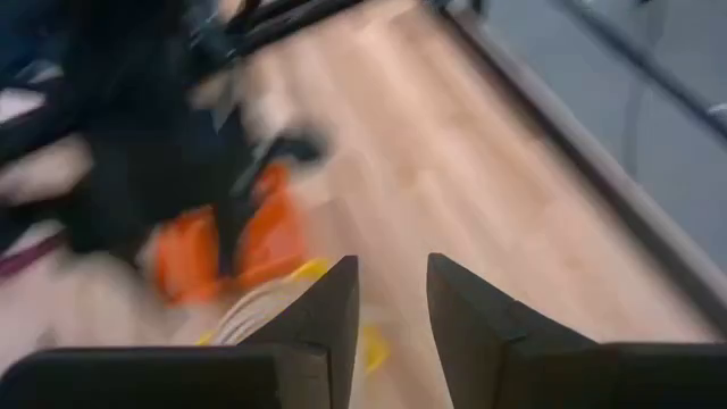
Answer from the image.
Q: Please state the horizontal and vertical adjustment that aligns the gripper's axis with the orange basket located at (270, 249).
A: 11.5 centimetres left, 14.0 centimetres down
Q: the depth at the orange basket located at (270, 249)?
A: 42.7 centimetres
